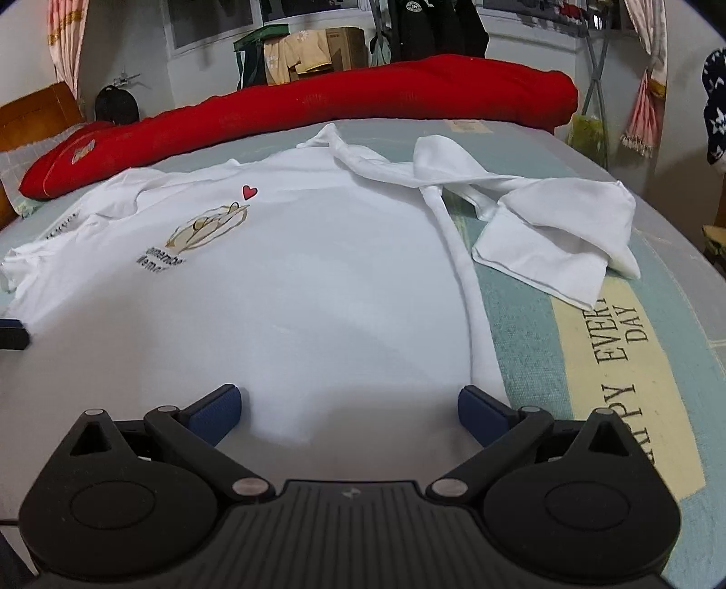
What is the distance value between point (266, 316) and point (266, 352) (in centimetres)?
2.6

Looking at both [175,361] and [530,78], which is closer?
[175,361]

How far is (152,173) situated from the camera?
0.358m

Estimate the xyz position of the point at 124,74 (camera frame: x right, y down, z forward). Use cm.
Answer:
(-150.4, -155.1, 140.0)

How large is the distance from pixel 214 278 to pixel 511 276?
7.46 inches

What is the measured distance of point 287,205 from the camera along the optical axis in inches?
10.90

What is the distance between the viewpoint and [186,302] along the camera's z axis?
19.5 cm

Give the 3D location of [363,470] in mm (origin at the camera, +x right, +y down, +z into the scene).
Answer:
(4, 59, 115)

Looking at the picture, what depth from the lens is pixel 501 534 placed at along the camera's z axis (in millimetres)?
42

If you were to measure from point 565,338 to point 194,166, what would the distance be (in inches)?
23.76

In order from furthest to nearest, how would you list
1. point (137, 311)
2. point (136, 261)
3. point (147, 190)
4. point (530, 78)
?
point (530, 78) > point (147, 190) > point (136, 261) > point (137, 311)

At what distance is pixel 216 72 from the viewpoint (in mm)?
1846

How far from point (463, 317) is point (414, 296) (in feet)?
0.098

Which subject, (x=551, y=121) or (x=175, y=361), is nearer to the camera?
(x=175, y=361)

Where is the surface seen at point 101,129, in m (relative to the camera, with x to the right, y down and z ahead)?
(-1.043, -0.751, 0.947)

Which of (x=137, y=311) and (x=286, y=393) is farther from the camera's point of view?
(x=137, y=311)

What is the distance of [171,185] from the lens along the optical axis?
1.121 ft

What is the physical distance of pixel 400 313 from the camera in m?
0.175

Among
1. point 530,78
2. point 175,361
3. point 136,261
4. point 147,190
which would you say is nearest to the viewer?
point 175,361

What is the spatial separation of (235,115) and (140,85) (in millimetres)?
1910

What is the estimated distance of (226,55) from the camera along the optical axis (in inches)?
69.47

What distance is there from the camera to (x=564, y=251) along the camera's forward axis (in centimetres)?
19.3

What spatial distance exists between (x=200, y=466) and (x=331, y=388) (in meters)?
0.086
